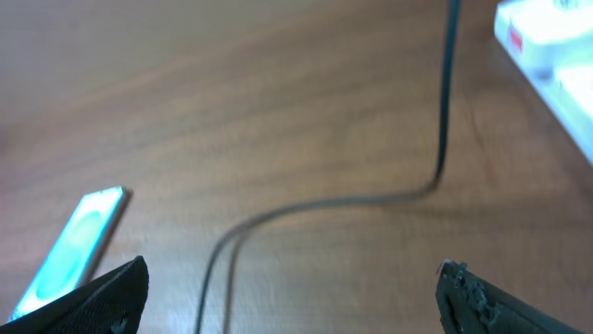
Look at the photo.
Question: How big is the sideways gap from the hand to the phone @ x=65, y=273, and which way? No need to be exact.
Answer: left 21 cm

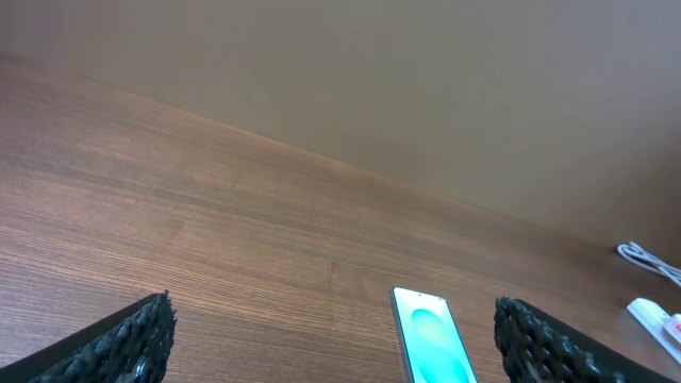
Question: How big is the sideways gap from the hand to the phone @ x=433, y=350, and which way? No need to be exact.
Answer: right 9 cm

